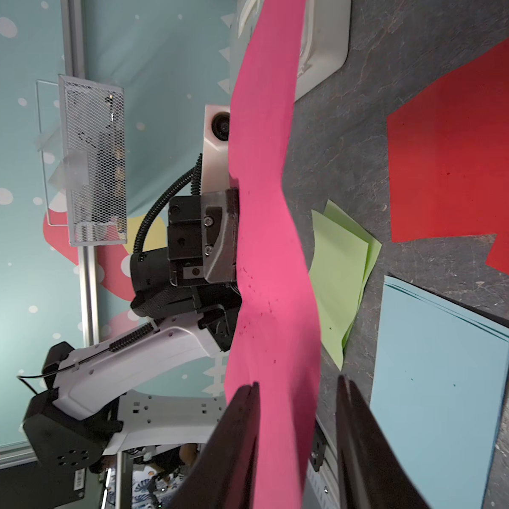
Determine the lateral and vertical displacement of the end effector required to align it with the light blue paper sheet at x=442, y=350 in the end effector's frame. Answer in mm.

The gripper should go 148 mm to the right and 127 mm down.

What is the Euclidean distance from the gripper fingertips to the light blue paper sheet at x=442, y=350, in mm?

246 mm from the fingertips.

